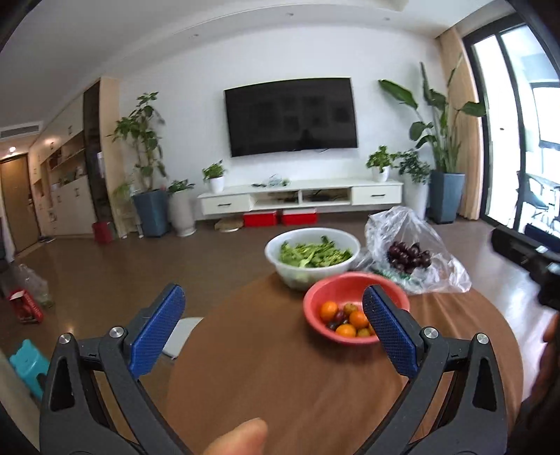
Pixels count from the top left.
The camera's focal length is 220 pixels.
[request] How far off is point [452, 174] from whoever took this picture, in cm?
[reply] 153.9 centimeters.
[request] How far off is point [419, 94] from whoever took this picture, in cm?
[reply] 171.3 centimeters.
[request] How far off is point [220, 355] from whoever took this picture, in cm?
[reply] 32.6 centimeters.
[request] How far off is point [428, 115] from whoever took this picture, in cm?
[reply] 177.4 centimeters.
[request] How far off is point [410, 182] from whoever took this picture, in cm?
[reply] 178.0 centimeters.
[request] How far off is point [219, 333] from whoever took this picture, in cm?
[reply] 38.0 centimeters.
